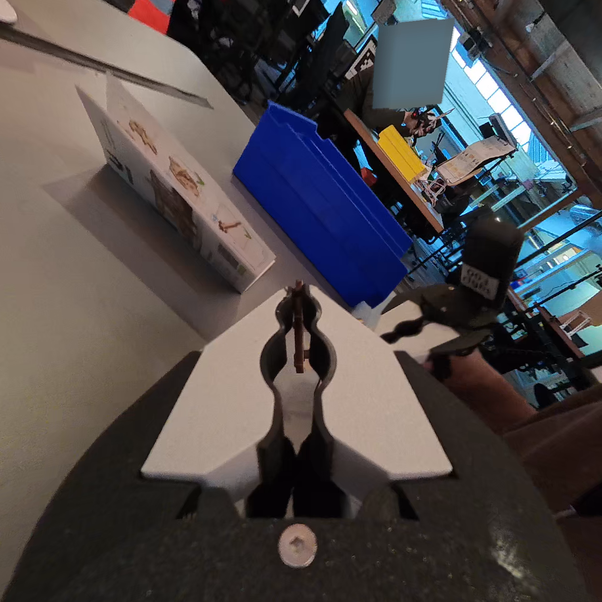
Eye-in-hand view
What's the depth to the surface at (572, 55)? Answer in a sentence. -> That's 4.96 m.
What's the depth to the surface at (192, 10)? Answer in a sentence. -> That's 3.04 m.
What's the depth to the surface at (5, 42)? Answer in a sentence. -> That's 0.30 m.
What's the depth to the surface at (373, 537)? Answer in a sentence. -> That's 0.05 m.
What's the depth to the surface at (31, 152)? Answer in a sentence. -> That's 0.24 m.
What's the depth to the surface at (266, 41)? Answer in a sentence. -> That's 2.94 m.
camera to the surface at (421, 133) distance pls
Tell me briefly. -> 2.17 m or so.
